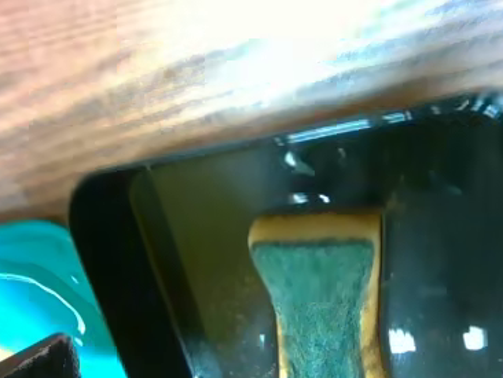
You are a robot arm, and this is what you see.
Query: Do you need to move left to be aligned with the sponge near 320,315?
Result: No
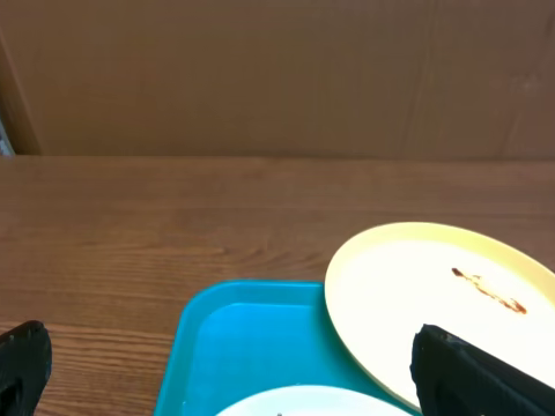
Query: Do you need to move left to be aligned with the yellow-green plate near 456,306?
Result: No
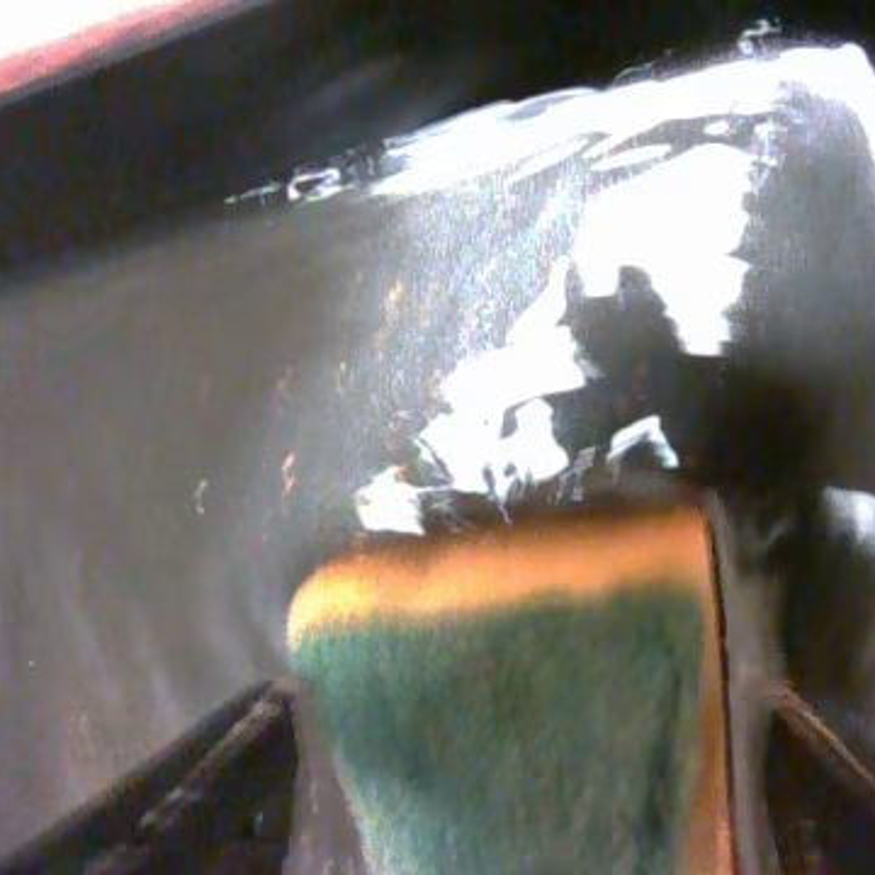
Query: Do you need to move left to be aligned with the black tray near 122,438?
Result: Yes
